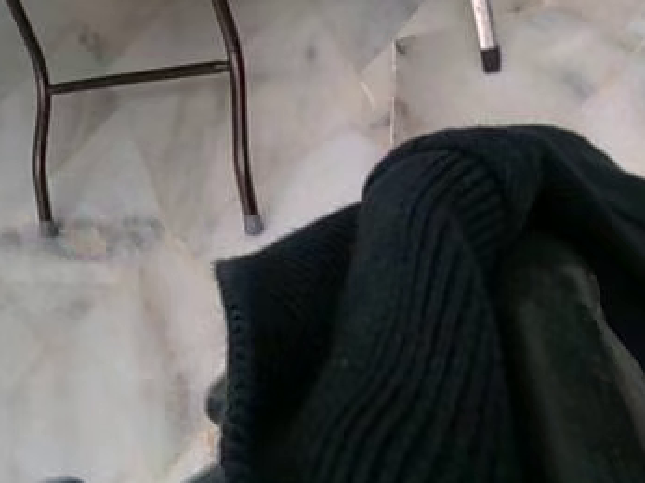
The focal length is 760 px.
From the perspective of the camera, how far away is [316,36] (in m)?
1.170

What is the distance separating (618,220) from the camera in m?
0.100

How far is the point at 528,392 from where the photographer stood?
0.063 metres

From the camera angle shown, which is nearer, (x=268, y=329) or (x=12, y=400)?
(x=268, y=329)

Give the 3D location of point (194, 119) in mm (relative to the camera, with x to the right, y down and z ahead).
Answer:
(-205, -195, 1197)

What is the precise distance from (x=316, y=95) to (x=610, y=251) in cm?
102.7

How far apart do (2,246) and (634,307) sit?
4.226 feet

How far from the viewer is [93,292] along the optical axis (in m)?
1.111

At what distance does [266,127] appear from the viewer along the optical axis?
3.668 feet

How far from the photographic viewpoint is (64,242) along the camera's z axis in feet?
3.924

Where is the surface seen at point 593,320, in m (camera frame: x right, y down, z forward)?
(0.025, 0.007, 0.069)

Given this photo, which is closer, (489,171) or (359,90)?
(489,171)

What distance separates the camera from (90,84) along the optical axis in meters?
1.113

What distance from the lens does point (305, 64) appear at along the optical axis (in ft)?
3.768

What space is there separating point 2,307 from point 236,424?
4.034 ft

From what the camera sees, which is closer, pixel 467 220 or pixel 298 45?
pixel 467 220

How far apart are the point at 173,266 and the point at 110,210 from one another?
188 mm

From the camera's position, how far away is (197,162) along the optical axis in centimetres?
114.5

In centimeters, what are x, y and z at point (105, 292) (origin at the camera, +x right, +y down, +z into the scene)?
(-31.7, 7.4, 110.1)

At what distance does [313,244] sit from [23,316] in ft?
3.859
